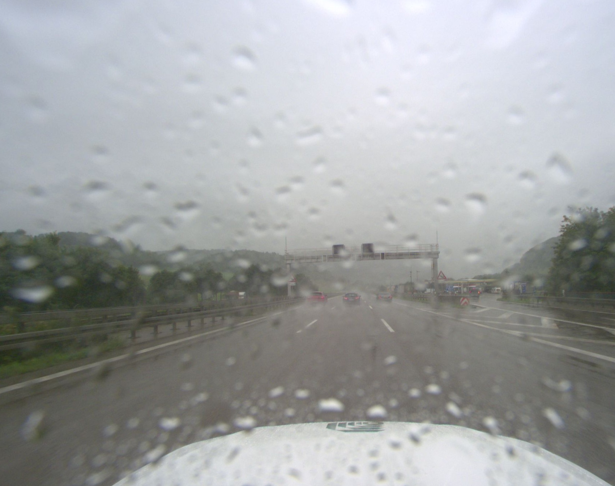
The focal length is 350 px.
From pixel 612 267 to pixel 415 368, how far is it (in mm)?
34915

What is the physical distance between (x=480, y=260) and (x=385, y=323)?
17.2 m

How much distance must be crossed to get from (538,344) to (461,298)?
71.8 feet

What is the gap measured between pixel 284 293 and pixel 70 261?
32825 millimetres

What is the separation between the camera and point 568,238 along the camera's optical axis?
32.2m

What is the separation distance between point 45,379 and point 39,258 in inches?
1971

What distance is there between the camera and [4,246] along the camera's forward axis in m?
44.7

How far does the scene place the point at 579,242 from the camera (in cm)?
2973

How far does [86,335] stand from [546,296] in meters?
38.9

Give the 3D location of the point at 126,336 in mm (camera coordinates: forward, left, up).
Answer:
(10665, 5130, -2739)

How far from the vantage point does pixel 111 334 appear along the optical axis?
34.7ft

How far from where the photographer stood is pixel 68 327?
32.9 ft

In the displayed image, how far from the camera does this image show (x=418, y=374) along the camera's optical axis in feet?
19.3

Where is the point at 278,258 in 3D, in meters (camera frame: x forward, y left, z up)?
(41.73, 2.95, -1.91)

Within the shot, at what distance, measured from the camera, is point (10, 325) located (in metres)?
8.72

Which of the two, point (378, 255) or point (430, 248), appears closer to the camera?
point (430, 248)

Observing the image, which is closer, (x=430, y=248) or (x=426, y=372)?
(x=426, y=372)

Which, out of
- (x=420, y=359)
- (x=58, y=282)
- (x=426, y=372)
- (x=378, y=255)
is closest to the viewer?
(x=426, y=372)

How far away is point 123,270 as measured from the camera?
66.3m

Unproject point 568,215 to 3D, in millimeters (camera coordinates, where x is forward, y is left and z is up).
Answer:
(32850, -26414, 2769)

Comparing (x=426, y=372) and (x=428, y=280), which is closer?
(x=426, y=372)

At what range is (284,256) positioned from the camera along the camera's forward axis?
41.9m

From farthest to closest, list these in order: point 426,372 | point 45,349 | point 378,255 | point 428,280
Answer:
point 378,255 → point 428,280 → point 45,349 → point 426,372
